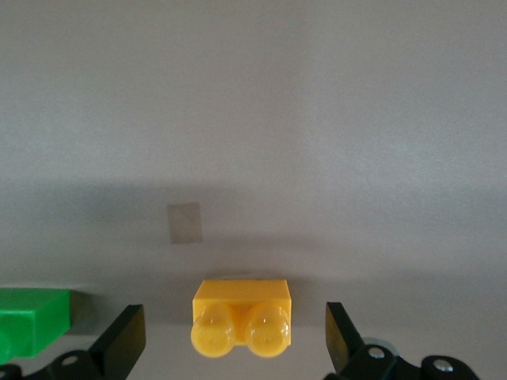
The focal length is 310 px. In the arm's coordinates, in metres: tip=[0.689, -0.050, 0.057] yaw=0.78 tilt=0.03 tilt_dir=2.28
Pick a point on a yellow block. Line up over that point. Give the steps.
Yellow block: pixel (242, 320)
Where the gripper would land: (242, 271)
Gap right in the image ~ 0.001 m
Gap up in the image ~ -0.019 m
Image right, in the arm's axes = (cos(yaw), sin(yaw)) = (cos(0.78), sin(0.78)) = (0.711, 0.703)
Image up, in the arm's axes = (-sin(yaw), cos(yaw)) = (-0.703, 0.711)
Move = gap right * image right + gap up * image up = 0.001 * (0.711, 0.703) + (-0.019) * (-0.703, 0.711) = (0.014, -0.013) m
Goal = tip + move = (0.689, -0.050) + (0.014, -0.013) = (0.703, -0.063) m
Length of the move = sqrt(0.014**2 + (-0.013)**2) = 0.019 m
Lined up before moving (within 0.02 m)? 0.019 < 0.02, so yes
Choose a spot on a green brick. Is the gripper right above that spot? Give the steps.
Green brick: pixel (32, 320)
Where the gripper would land: (242, 271)
Gap right in the image ~ -0.131 m
Gap up in the image ~ -0.016 m
Image right, in the arm's axes = (cos(yaw), sin(yaw)) = (cos(0.78), sin(0.78)) = (0.711, 0.703)
Image up, in the arm's axes = (-sin(yaw), cos(yaw)) = (-0.703, 0.711)
Move = gap right * image right + gap up * image up = -0.131 * (0.711, 0.703) + (-0.016) * (-0.703, 0.711) = (-0.082, -0.103) m
Goal = tip + move = (0.689, -0.050) + (-0.082, -0.103) = (0.607, -0.153) m
Length of the move = sqrt((-0.082)**2 + (-0.103)**2) = 0.132 m
Lined up (within 0.02 m)? 0.132 >= 0.02, so no
